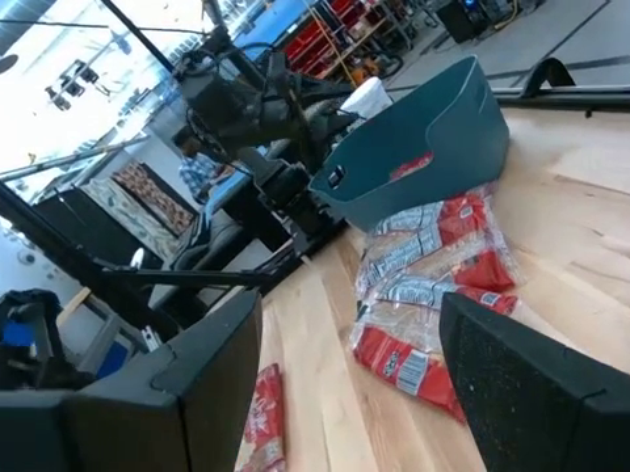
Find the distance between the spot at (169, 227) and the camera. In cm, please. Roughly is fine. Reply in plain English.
That's 618 cm.

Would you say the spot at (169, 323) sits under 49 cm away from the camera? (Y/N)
N

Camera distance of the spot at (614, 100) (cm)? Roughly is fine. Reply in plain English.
It's roughly 46 cm from the lens.

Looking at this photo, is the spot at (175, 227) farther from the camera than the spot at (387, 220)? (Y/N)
Y

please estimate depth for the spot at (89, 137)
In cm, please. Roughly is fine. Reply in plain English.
465 cm or so.

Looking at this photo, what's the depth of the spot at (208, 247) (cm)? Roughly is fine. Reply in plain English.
119 cm.

